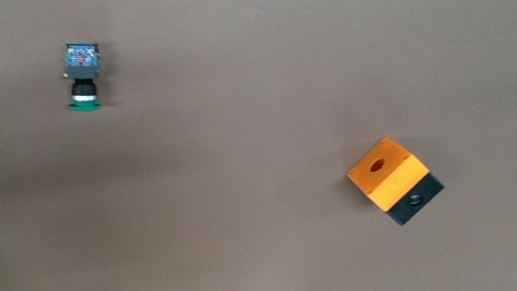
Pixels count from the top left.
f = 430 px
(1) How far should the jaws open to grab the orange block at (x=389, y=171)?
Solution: Around 2.8 in, I'd say.
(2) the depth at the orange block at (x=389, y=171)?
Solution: The camera is 20.5 in from the orange block at (x=389, y=171).
